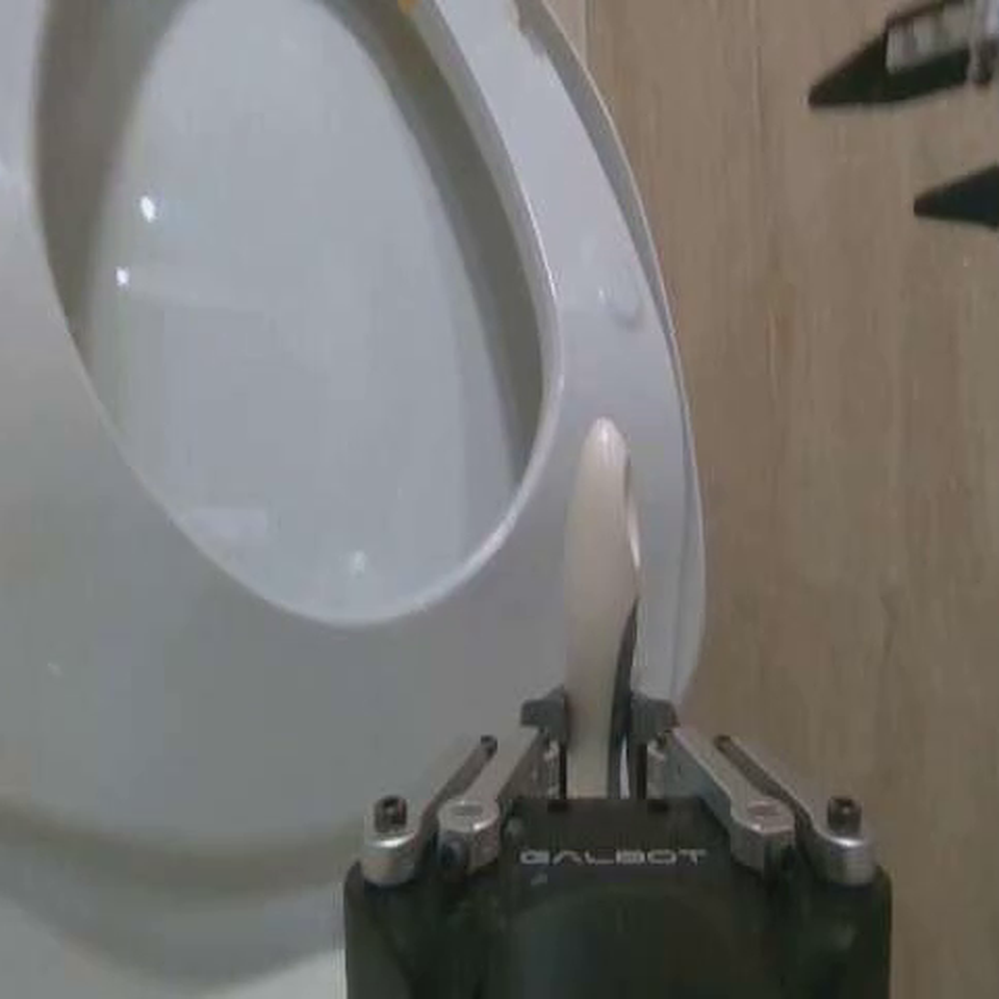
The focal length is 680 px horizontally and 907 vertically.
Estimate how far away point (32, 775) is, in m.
0.171
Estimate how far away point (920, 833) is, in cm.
54.4
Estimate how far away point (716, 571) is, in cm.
71.0
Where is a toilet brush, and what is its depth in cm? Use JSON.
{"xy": [600, 546], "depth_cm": 18.5}
